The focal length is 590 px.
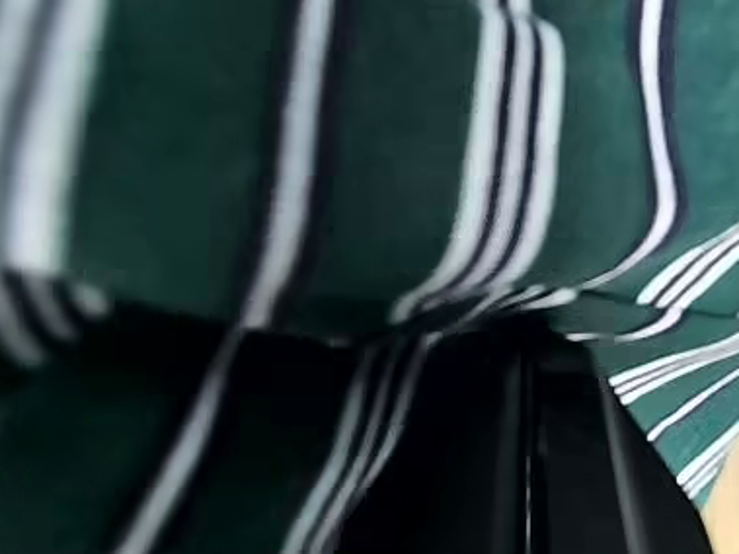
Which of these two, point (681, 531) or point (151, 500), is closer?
point (681, 531)

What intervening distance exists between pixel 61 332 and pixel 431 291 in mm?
43

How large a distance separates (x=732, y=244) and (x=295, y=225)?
71 millimetres

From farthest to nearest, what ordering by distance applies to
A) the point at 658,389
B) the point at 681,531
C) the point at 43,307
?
the point at 658,389
the point at 43,307
the point at 681,531

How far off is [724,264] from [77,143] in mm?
94

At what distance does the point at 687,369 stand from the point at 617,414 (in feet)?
0.191

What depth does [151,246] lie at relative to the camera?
7.0 centimetres

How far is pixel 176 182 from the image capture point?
0.070 metres

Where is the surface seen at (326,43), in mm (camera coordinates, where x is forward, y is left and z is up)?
(69, 4, 26)

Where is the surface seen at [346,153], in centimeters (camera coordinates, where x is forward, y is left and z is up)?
(7.1, 0.2, 1.4)

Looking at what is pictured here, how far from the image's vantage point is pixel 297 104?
0.230 feet

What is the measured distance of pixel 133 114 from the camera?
68mm

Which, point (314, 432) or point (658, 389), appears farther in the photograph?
point (658, 389)

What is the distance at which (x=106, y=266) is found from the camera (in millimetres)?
69

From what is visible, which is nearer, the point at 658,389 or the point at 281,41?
the point at 281,41

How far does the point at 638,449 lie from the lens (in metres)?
0.060

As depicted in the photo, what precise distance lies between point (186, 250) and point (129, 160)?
0.011 m

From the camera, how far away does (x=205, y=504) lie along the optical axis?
76 millimetres

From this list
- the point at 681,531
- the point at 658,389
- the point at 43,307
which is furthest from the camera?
the point at 658,389

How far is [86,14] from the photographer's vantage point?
6.4 centimetres

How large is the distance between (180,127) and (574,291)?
53mm

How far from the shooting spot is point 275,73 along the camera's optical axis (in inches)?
2.72

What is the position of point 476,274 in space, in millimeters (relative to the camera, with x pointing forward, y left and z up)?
(71, -13, 0)
